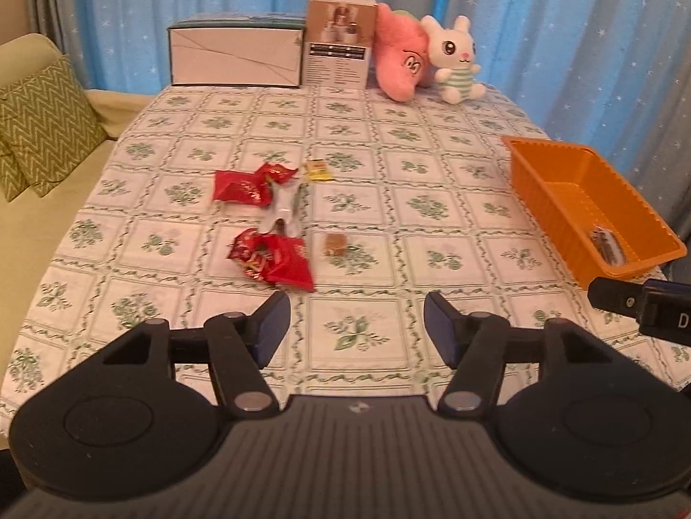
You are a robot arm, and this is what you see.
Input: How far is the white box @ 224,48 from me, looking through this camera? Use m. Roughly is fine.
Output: approx. 0.60 m
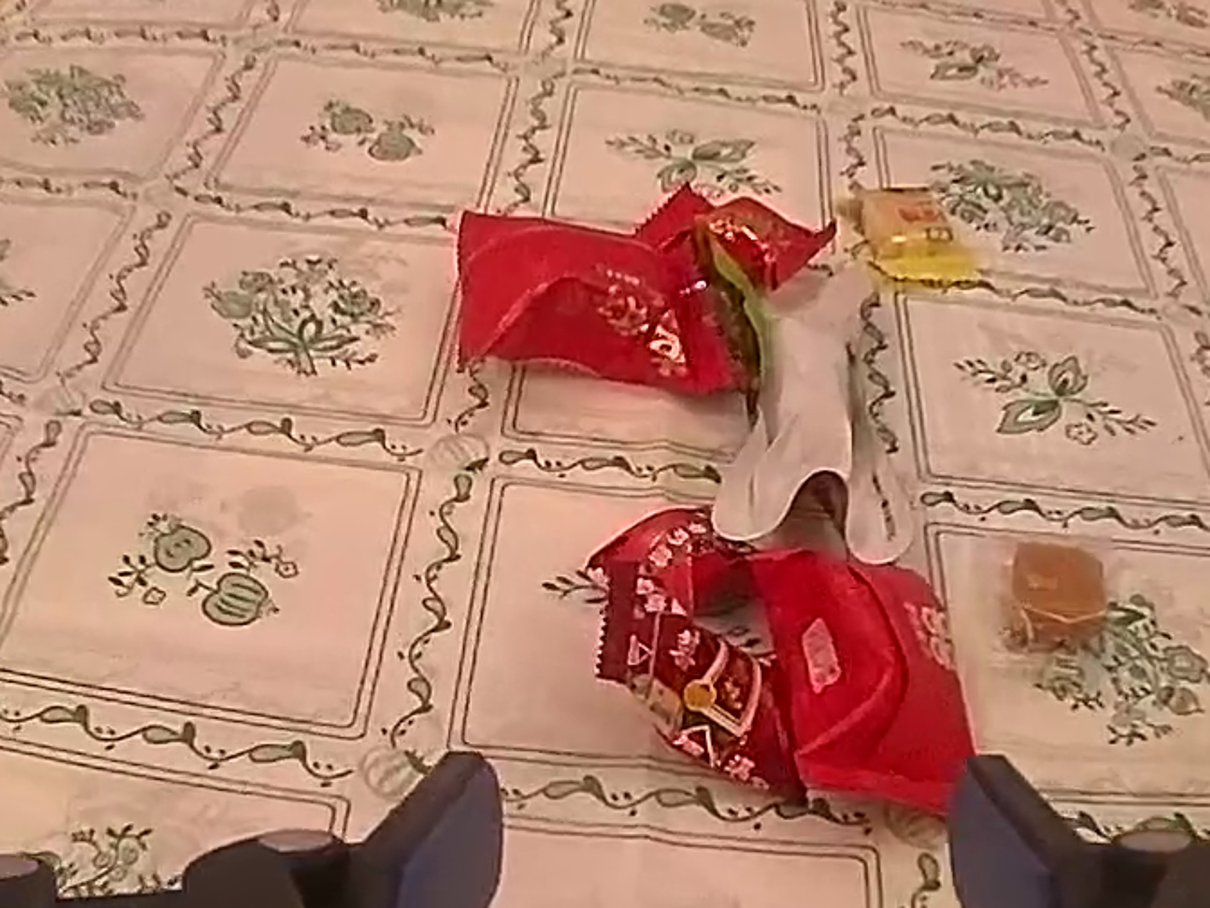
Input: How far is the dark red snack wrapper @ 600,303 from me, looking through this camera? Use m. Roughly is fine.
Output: approx. 0.32 m
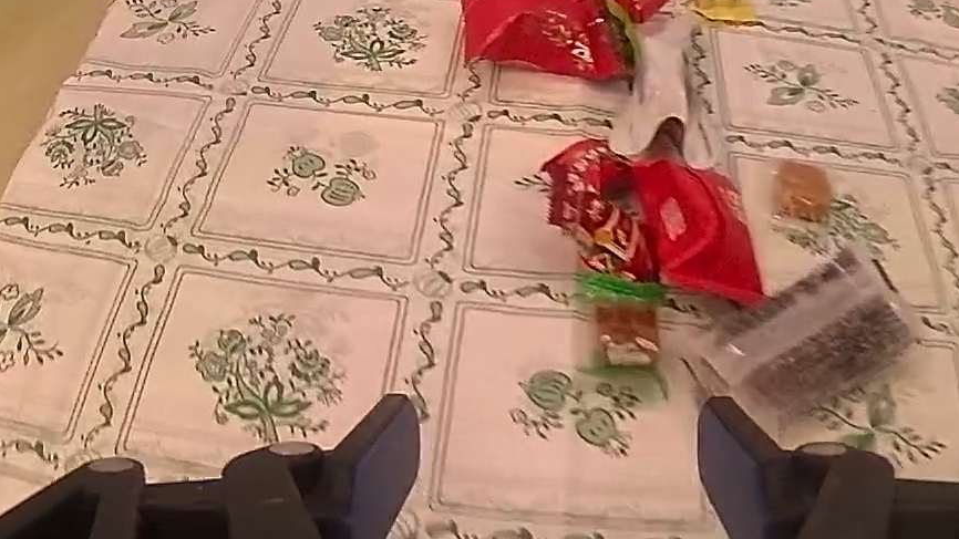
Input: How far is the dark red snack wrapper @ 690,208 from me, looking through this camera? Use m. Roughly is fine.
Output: approx. 0.28 m
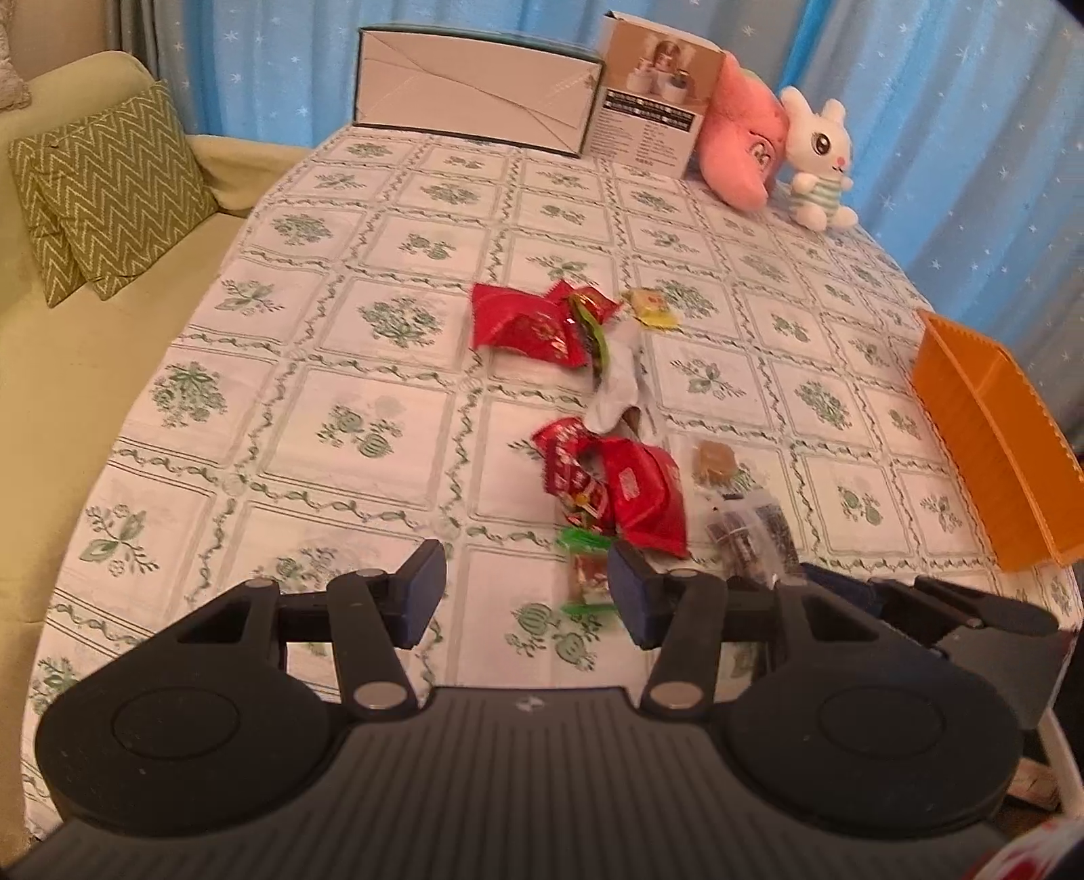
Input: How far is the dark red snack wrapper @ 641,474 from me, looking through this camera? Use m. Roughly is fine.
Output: approx. 0.23 m
